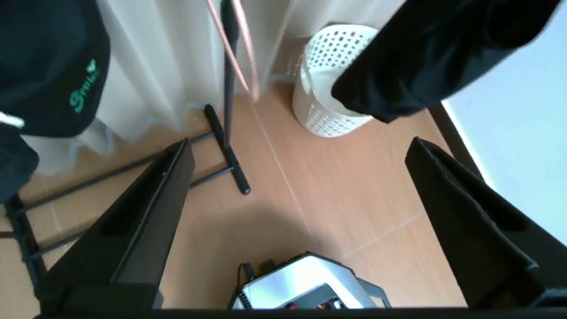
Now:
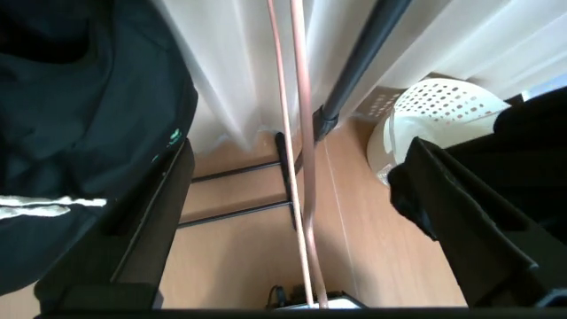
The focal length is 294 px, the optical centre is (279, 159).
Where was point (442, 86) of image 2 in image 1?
[342, 33]
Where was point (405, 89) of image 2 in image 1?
[309, 37]
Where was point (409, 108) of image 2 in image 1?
[321, 62]
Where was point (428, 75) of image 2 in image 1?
[327, 24]
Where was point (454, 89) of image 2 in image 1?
[352, 33]
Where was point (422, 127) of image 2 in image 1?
[336, 79]
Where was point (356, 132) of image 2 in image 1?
[281, 96]
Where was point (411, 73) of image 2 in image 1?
[312, 19]
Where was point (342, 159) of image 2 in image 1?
[272, 120]
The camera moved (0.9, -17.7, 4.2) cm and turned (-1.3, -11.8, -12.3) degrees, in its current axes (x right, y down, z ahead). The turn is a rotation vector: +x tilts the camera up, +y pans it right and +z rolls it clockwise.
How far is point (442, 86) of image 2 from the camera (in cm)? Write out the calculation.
Match in image 1: (342, 33)
Lens distortion: small
Corrected for the turn = (342, 33) rotated by (1.3, 11.8, 12.3) degrees = (439, 39)
Disparity in y = 39 − 86 = -47 px
Pixels from centre = 39 − 159 = -120 px
Depth = (focal length × move down − pixels from centre × move ahead) / disparity = (294 × (-17.7) − (-120) × 4.2) / (-47) = (-5203.8 − (-504)) / (-47) = -4699.8 / (-47) = 100.0 cm
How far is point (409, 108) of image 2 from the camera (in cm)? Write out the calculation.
Match in image 1: (321, 62)
Lens distortion: small
Corrected for the turn = (321, 62) rotated by (1.3, 11.8, 12.3) degrees = (408, 67)
Disparity in y = 67 − 108 = -41 px
Pixels from centre = 67 − 159 = -92 px
Depth = (focal length × move down − pixels from centre × move ahead) / disparity = (294 × (-17.7) − (-92) × 4.2) / (-41) = (-5203.8 − (-386.4)) / (-41) = -4817.4 / (-41) = 117.5 cm
